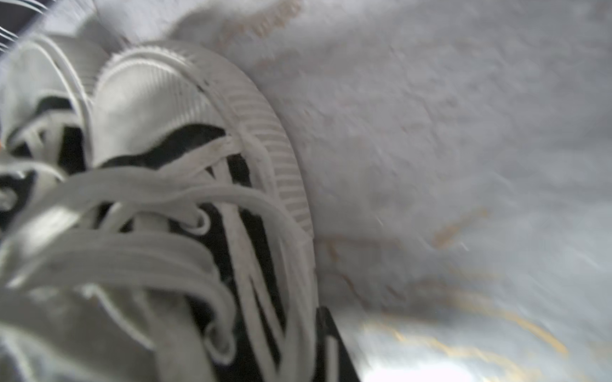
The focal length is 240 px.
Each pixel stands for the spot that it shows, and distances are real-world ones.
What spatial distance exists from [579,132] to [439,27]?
5.9 cm

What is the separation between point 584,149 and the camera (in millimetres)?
81

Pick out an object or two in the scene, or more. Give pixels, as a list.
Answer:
- loose laces (127, 237)

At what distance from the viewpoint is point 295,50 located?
0.11 meters

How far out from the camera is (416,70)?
0.10 metres

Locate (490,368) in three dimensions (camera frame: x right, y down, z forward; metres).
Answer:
(0.068, 0.062, 0.090)

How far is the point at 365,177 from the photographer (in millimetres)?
103

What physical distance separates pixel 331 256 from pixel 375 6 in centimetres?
10.3

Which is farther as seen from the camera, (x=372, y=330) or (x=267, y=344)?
(x=372, y=330)

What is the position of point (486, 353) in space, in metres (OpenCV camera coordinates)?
(0.067, 0.056, 0.091)

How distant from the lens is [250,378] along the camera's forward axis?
66 millimetres

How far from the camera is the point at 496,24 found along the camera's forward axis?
87 millimetres

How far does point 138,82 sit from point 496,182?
0.509 ft

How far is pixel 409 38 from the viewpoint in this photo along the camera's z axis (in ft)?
0.32

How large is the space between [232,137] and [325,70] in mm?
52

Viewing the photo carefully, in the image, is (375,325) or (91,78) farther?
(91,78)

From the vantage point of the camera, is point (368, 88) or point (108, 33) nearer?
point (368, 88)

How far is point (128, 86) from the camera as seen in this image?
11.2cm
